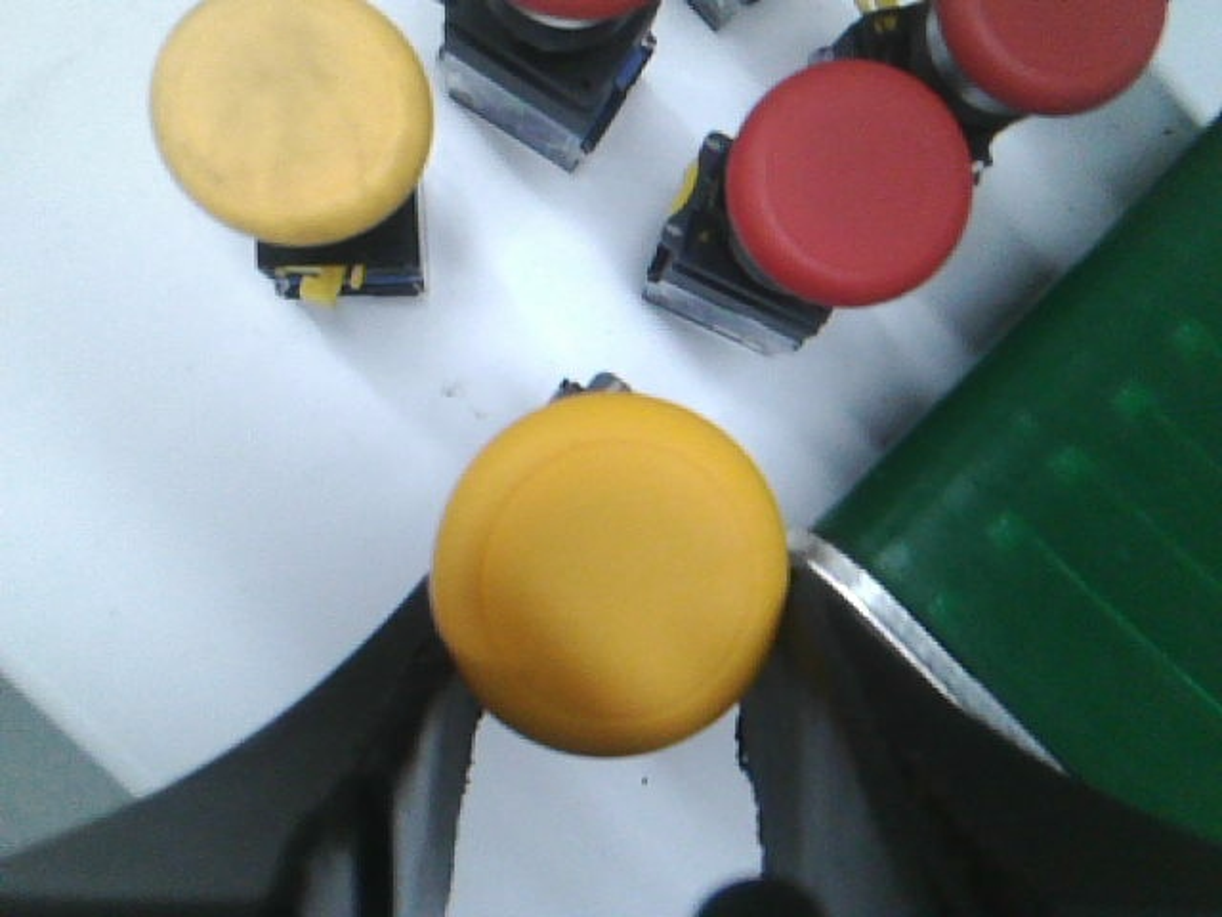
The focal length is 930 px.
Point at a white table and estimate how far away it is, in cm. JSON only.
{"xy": [172, 497], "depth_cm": 20.0}
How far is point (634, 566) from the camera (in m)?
0.10
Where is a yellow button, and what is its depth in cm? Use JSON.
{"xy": [608, 570], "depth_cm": 10.0}
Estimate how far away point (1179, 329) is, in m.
0.15
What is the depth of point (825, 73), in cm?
14.2
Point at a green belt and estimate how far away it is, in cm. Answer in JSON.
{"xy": [1070, 593], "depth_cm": 15.1}
